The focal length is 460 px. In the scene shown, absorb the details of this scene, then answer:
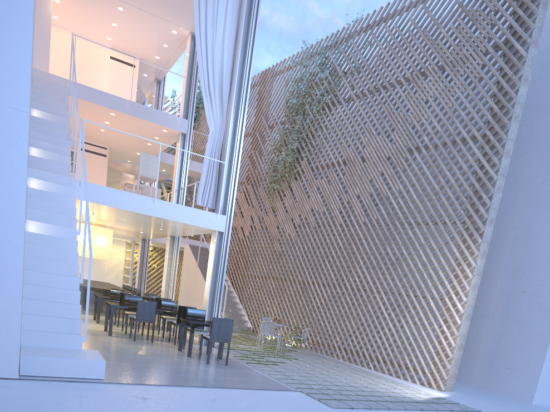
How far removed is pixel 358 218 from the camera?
5973mm

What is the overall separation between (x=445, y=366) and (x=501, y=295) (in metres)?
1.28

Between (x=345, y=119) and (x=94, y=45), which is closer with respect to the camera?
(x=345, y=119)

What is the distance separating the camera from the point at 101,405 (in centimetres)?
220

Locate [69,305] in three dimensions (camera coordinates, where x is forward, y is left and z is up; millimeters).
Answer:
(3214, 1443, -656)

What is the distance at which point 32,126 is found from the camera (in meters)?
5.27

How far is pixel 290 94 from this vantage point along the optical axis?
24.5 feet

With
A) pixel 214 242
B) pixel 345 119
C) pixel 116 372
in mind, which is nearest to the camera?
pixel 116 372

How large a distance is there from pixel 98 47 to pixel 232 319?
17.8ft

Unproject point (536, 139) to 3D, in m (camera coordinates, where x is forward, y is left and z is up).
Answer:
(5.56, -2.81, 0.66)

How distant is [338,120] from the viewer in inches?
267

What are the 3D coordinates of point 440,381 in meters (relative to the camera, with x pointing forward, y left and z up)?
(4.34, -1.68, -1.66)

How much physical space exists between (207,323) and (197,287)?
4.01 meters

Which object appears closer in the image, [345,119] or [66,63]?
[345,119]

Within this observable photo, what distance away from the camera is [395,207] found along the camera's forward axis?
553 centimetres

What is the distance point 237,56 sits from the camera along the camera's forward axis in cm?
537

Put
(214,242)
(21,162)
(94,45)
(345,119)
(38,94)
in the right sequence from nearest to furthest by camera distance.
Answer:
(21,162) < (214,242) < (38,94) < (345,119) < (94,45)

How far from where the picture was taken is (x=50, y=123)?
17.9ft

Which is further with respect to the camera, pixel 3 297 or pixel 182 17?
pixel 182 17

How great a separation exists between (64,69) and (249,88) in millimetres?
3594

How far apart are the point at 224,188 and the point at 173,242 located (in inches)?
76.0

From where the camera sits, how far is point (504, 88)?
4.95 m

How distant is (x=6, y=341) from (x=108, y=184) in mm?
7936
